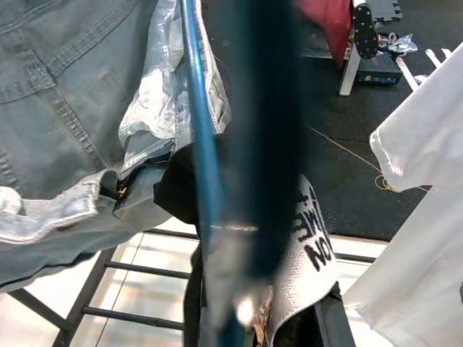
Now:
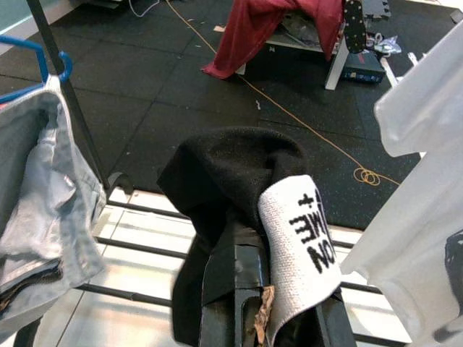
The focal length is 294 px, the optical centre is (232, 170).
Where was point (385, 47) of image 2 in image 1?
[400, 46]
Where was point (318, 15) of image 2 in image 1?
[326, 23]
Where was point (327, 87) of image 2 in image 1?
[341, 93]
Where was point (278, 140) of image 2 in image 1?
on the gripper
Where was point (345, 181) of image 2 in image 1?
[366, 190]
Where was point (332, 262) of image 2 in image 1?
on the gripper
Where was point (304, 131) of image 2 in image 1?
[320, 140]
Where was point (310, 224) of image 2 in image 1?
on the gripper
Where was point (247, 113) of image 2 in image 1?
hidden
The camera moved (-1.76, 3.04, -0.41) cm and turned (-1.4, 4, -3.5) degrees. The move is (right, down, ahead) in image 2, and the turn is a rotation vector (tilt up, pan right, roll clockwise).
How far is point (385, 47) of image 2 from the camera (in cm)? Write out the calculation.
Same point in image 1: (400, 46)
Lens distortion: small
With the camera's turn undone = (400, 46) rotated by (1.4, -4, 3.5) degrees = (382, 52)
Parallax in y = 52 - 47 = 5 px, too small to triangulate
Depth by eye ≈ 158.7 cm
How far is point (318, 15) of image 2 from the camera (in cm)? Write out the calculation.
Same point in image 1: (326, 23)
Lens distortion: small
With the camera's turn undone = (326, 23) rotated by (1.4, -4, 3.5) degrees = (314, 22)
Parallax in y = 22 - 15 = 7 px, too small to triangulate
Depth by eye ≈ 102.4 cm
